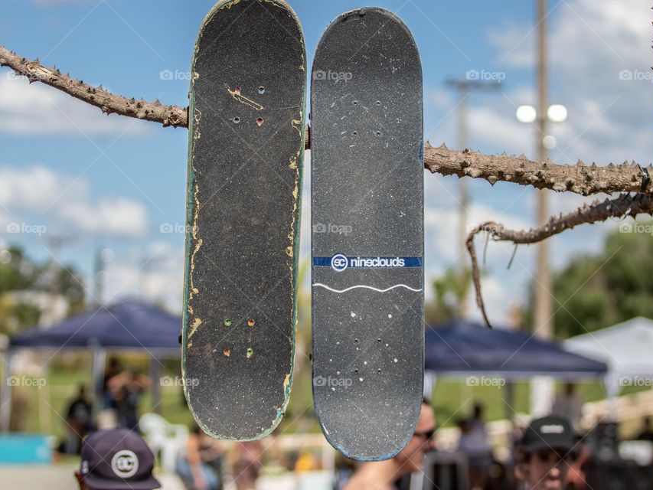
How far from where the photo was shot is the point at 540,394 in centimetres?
1182

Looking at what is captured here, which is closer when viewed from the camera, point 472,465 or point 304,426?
point 472,465

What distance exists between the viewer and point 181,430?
40.3 feet

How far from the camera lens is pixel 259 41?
321 cm

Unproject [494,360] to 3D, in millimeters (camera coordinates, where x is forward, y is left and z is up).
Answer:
(8832, -1782, -1227)

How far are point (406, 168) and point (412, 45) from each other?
1.63 feet

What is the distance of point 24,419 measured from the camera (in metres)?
17.1

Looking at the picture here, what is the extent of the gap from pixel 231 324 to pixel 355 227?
589 millimetres

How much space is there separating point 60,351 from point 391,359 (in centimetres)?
860

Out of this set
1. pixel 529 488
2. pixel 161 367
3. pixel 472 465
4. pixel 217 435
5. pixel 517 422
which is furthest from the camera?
pixel 161 367

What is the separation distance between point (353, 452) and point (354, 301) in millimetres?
553

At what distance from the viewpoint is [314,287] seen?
3.11 metres

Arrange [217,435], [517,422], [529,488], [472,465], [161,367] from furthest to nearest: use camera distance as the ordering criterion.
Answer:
[161,367] → [517,422] → [472,465] → [529,488] → [217,435]

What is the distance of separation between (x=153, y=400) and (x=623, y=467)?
7764 millimetres

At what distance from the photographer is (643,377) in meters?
11.0

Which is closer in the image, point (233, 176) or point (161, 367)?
point (233, 176)

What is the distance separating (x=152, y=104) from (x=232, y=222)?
52 cm

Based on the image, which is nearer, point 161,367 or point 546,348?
point 546,348

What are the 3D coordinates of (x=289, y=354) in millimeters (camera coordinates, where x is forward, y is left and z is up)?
(3120, 138, -409)

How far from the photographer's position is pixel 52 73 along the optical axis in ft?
9.67

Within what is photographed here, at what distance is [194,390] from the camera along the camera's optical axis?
3054mm

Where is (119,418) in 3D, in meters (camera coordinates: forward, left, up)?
(10.65, 2.66, -2.22)

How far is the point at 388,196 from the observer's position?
3.15 meters
